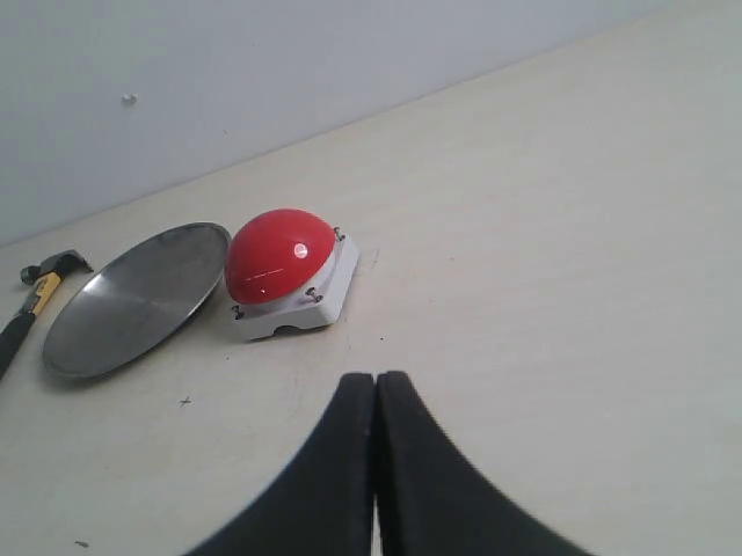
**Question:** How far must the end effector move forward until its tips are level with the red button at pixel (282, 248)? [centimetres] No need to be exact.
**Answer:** Around 29 cm to go.

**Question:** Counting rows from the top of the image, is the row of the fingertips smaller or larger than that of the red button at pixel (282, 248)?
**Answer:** The row number is larger for the fingertips.

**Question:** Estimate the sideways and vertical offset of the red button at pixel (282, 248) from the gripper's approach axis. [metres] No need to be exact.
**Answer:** Go 0.06 m to the left and 0.06 m down.

